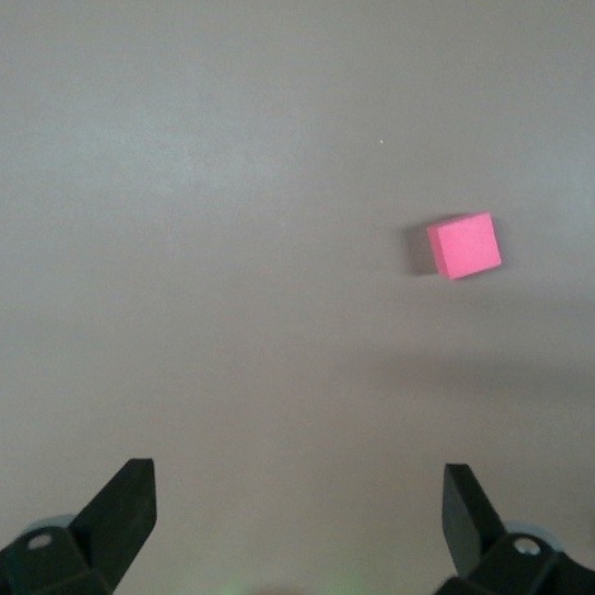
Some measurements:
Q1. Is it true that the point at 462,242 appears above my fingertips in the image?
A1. Yes.

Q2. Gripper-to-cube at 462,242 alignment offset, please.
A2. To face the cube at 462,242 head-on, the hand should translate 15.3 centimeters right and 9.8 centimeters up.

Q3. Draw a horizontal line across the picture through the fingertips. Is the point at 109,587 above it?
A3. No.

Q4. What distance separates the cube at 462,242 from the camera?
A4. Measured from the camera, the cube at 462,242 is 53.4 centimeters away.

